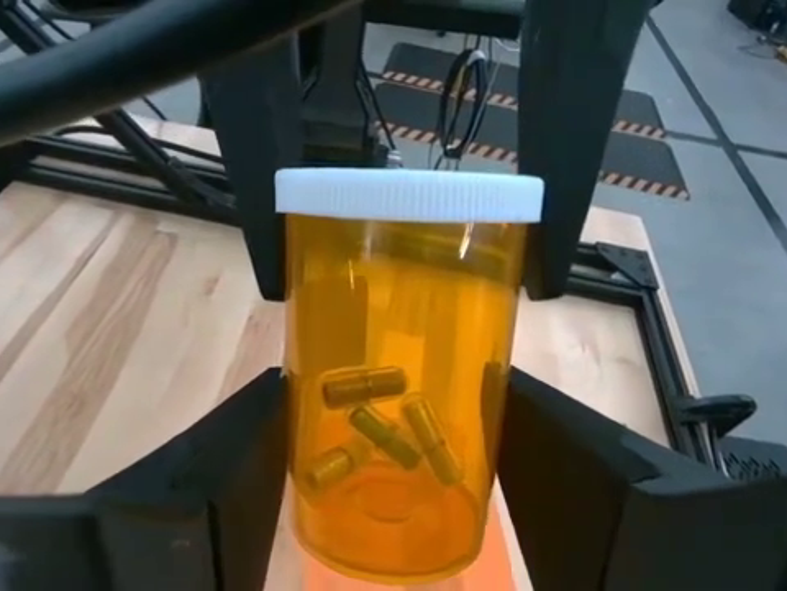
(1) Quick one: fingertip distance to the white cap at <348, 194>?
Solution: Around 4.5 centimeters to the white cap at <348, 194>.
